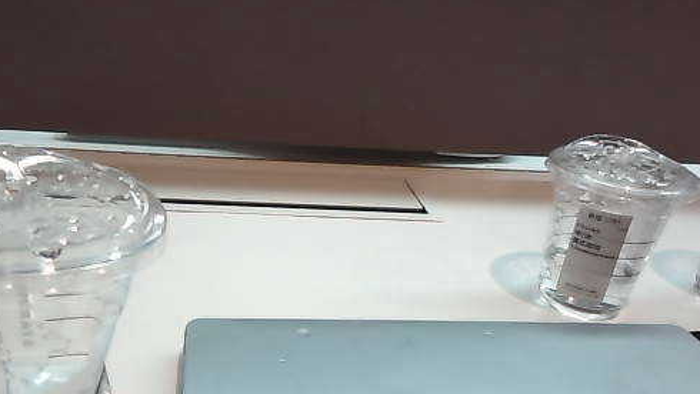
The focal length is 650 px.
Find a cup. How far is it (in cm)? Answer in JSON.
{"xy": [619, 187], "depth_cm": 41.3}
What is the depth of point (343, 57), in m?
0.677
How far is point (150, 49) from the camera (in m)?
0.659
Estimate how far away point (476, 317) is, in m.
0.462
